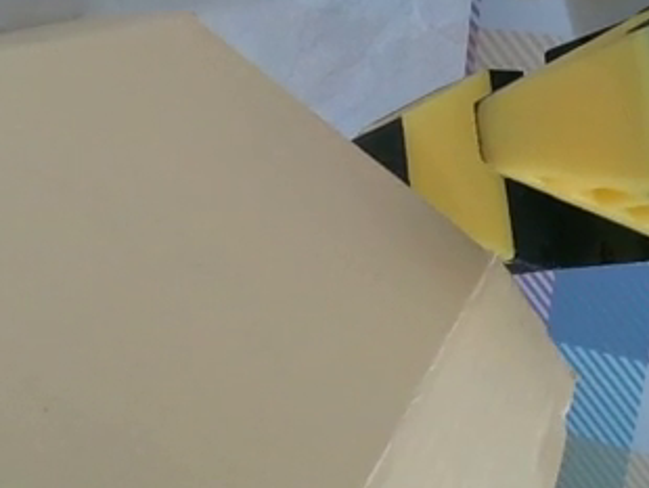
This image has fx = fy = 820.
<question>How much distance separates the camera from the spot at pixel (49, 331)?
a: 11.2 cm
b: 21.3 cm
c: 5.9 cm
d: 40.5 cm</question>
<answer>a: 11.2 cm</answer>
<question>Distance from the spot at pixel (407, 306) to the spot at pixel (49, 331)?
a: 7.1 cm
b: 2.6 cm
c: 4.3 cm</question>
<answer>a: 7.1 cm</answer>
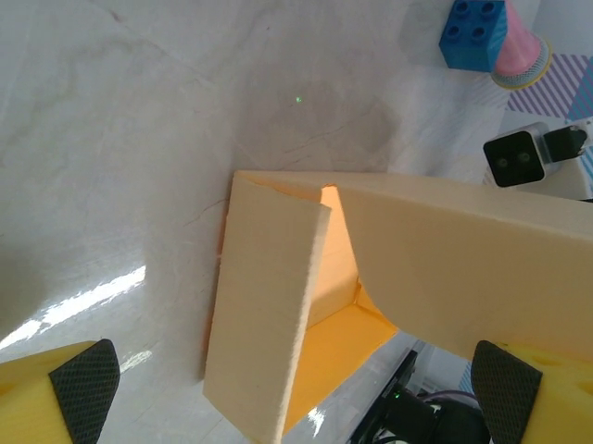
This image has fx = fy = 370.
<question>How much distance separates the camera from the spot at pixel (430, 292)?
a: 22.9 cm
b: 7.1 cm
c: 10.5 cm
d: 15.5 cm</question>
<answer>c: 10.5 cm</answer>
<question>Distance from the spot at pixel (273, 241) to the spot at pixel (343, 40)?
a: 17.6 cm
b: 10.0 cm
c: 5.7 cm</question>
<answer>b: 10.0 cm</answer>
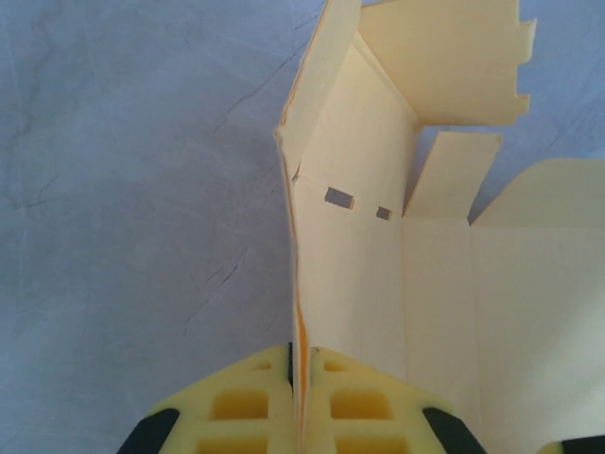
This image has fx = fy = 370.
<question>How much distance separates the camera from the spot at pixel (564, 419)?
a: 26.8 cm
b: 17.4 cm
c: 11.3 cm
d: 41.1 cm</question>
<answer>b: 17.4 cm</answer>
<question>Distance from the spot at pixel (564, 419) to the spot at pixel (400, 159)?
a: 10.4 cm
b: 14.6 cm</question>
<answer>b: 14.6 cm</answer>
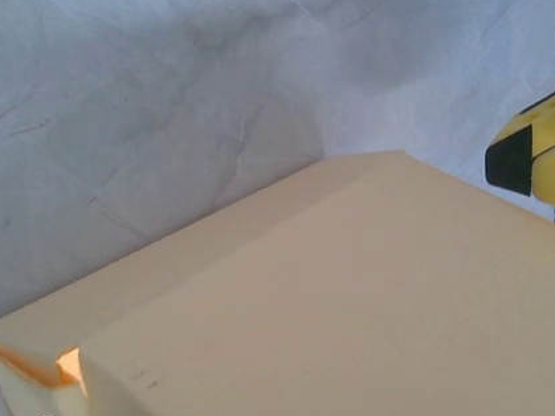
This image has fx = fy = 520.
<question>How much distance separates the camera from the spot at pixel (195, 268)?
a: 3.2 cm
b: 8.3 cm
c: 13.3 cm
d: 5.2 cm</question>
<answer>c: 13.3 cm</answer>
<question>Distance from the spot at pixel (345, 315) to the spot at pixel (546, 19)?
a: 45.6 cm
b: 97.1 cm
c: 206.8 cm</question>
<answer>a: 45.6 cm</answer>
